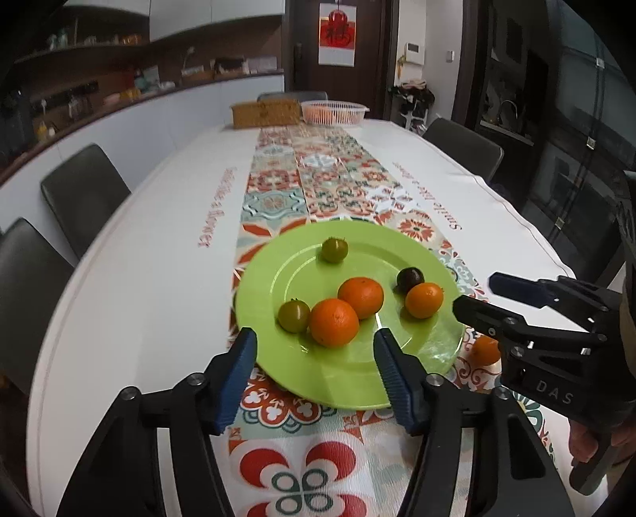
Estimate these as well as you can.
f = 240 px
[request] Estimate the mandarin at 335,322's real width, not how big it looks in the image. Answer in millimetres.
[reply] Approximately 39 millimetres
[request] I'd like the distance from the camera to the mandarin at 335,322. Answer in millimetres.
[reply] Approximately 179 millimetres
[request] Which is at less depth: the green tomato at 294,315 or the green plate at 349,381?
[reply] The green plate
